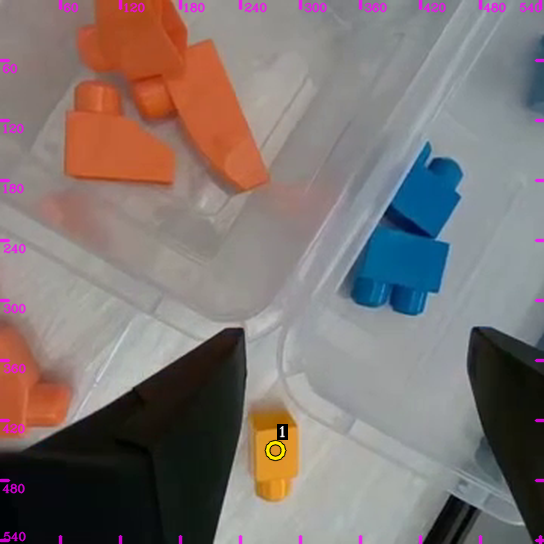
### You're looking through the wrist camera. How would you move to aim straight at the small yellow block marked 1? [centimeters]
left 3.4 cm / down 18.5 cm

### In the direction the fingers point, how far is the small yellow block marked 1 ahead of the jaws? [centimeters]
roughly 18.5 cm

